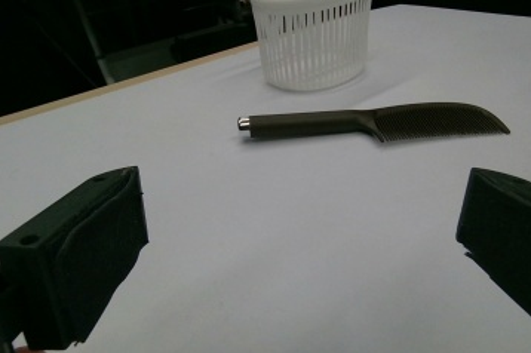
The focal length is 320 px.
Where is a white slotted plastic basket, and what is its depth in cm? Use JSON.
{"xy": [312, 31], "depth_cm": 30.8}
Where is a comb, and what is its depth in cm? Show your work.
Pixel: (419, 120)
Endpoints: (250, 133), (494, 115)
Size in pixels = sqrt((494 - 250)^2 + (133 - 115)^2) = 245 px
True size ≈ 20.9 cm
Distance = focal length * true size / size in pixels = 320 * 20.9 / 245 = 27.3 cm
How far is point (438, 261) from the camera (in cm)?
16.7
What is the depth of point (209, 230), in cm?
19.9
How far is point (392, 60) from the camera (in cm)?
41.4
